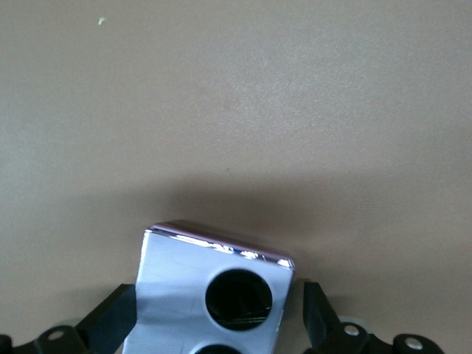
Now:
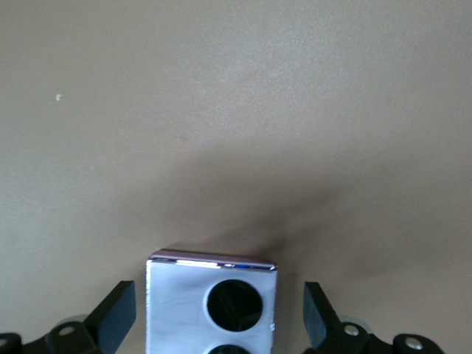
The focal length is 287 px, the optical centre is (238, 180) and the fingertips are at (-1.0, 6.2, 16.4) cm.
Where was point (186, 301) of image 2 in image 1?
[183, 285]
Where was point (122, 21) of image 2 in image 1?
out of view
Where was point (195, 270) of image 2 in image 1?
[198, 250]
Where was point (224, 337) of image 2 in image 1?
[219, 335]
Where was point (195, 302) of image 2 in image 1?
[193, 288]
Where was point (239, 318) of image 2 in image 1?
[237, 317]
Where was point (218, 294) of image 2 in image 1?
[220, 286]
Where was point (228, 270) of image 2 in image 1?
[237, 256]
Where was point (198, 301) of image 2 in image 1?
[197, 287]
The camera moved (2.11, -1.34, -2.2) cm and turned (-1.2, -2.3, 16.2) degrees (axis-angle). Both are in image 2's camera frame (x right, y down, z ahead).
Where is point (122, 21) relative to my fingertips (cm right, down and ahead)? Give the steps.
In image 1: out of view, so can't triangulate
Estimated depth ≈ 15.9 cm
Right of the camera = (x - centre x) * depth / focal length = (122 - 238) * 15.9 / 287 = -6.4 cm
Down from the camera = (y - centre y) * depth / focal length = (21 - 180) * 15.9 / 287 = -8.8 cm
Offset = (right, down, depth) - fingertips = (-6.4, -8.8, 15.9) - (-1.0, 6.2, 16.4) = (-5.4, -15.0, -0.5) cm
Would the fingertips close on that exact spot? no
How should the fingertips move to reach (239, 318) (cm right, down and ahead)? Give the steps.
In image 1: (237, 317)
Lens distortion: small
Corrected for the turn = (237, 317) rotated by (1.2, 2.3, -16.2) degrees = (286, 303)
Parallax in x = 286 - 239 = 47 px
Pixels from centre = 286 - 238 = 48 px
Depth = (focal length * move right - pixels from centre * move ahead) / parallax = (287 * 2.11 - 48 * (-2.2)) / 47 = (605.57 - (-105.6)) / 47 = 711.17 / 47 = 15.1 cm
Right of the camera = (x - centre x) * depth / focal length = (239 - 238) * 15.1 / 287 = 0.1 cm
Down from the camera = (y - centre y) * depth / focal length = (318 - 180) * 15.1 / 287 = 7.3 cm
Offset = (right, down, depth) - fingertips = (0.1, 7.3, 15.1) - (-1.0, 6.2, 16.4) = (1.1, 1.1, -1.3) cm
Would the fingertips close on that exact spot? maybe
